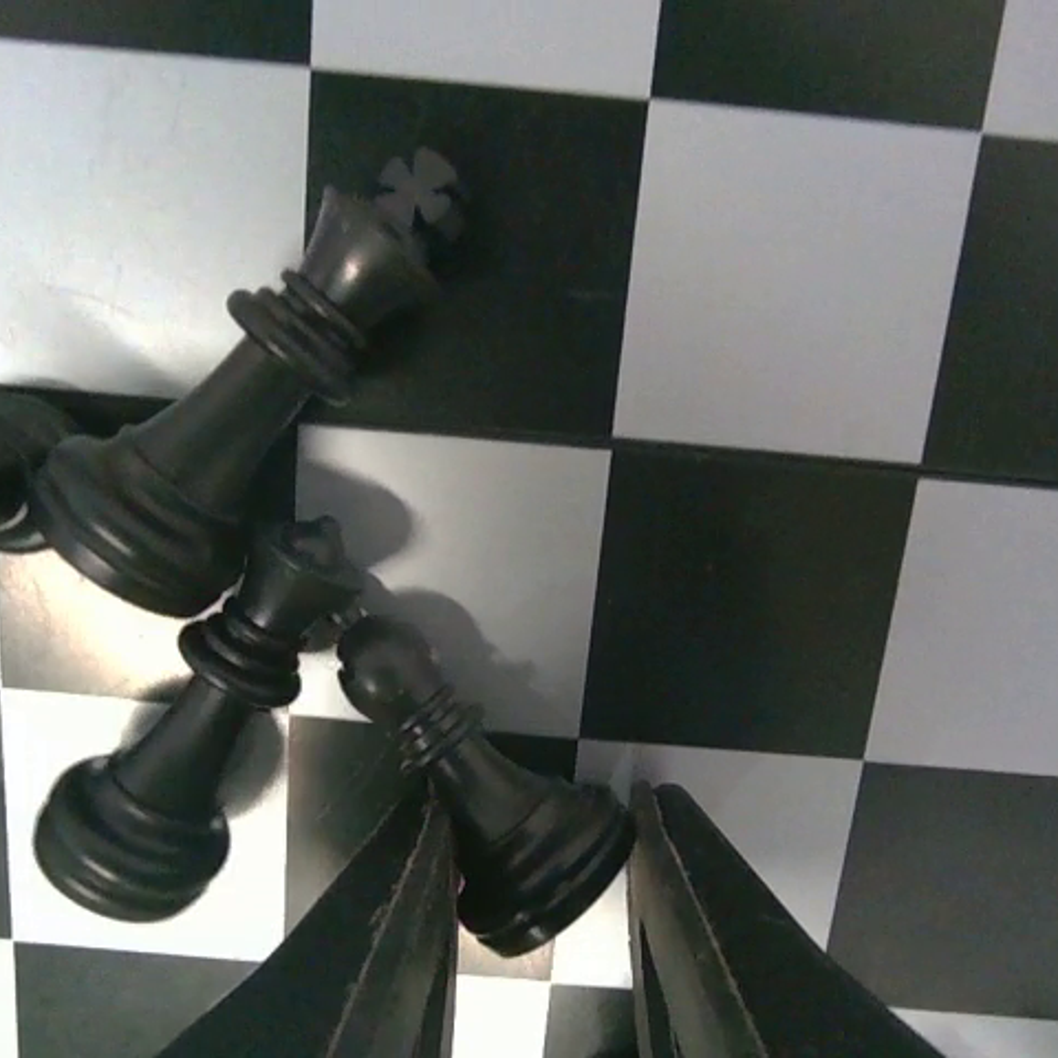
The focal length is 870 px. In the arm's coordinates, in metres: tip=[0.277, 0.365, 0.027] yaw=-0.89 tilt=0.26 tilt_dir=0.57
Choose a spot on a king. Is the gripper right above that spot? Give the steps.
King: at (243, 430)
Where the gripper would land: (542, 831)
Gap right in the image ≈ -0.026 m
Gap up in the image ≈ 0.046 m
Image right, in the arm's axes = (cos(yaw), sin(yaw)) = (cos(-0.89), sin(-0.89)) = (0.629, -0.777)
Image up, in the arm's axes = (-sin(yaw), cos(yaw)) = (0.777, 0.629)
Move = gap right · image right + gap up · image up = -0.026 · (0.629, -0.777) + 0.046 · (0.777, 0.629) = (0.019, 0.049) m
New position = tip + move = (0.277, 0.365) + (0.019, 0.049) = (0.296, 0.414) m
Length of the move = √(0.019² + 0.049²) = 0.053 m
Lined up (within 0.02 m)? 0.053 ≥ 0.02, so no
